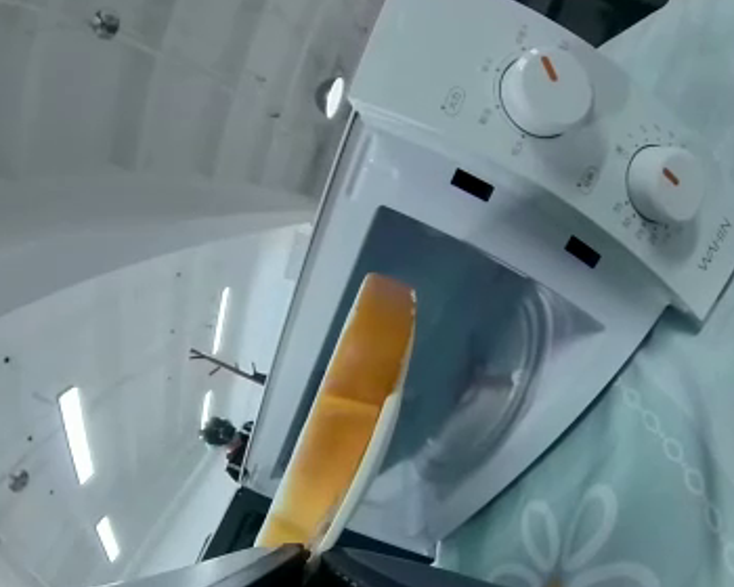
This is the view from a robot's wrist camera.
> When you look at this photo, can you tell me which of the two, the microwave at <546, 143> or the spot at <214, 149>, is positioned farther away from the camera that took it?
spot at <214, 149>
